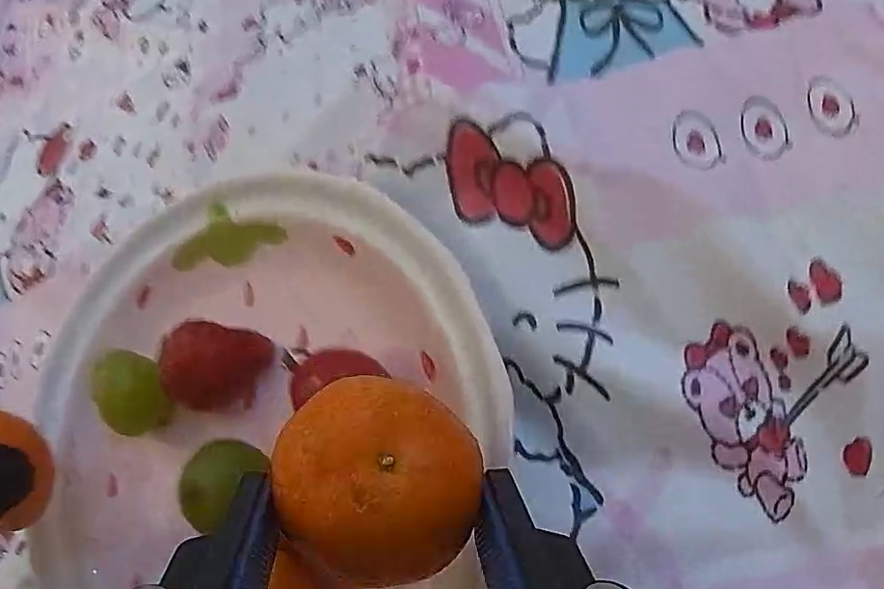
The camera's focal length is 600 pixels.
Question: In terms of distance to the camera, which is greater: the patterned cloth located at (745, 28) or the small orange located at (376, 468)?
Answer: The patterned cloth

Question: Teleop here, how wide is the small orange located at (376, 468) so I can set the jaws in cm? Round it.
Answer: 4 centimeters

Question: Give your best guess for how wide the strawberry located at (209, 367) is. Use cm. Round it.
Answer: 4 centimeters

